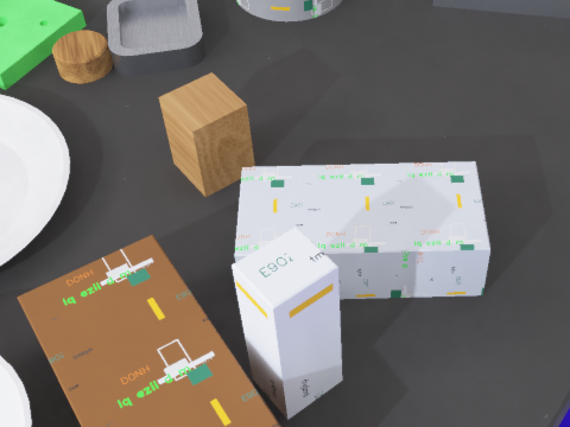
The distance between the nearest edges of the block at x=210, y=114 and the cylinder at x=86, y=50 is 4.3 in.
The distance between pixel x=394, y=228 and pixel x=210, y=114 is 5.4 in.
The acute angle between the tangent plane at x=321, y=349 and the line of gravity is 0 degrees.
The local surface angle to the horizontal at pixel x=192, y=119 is 0 degrees.
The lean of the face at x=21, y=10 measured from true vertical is 90 degrees.
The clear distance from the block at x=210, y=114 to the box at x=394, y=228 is 1.2 in.
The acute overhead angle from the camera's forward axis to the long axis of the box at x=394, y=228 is 84 degrees.
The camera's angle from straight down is 42 degrees.
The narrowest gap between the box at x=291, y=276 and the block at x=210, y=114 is 5.2 in.
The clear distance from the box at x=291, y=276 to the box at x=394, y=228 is 1.1 in.
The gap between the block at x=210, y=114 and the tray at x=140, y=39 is 3.3 in.
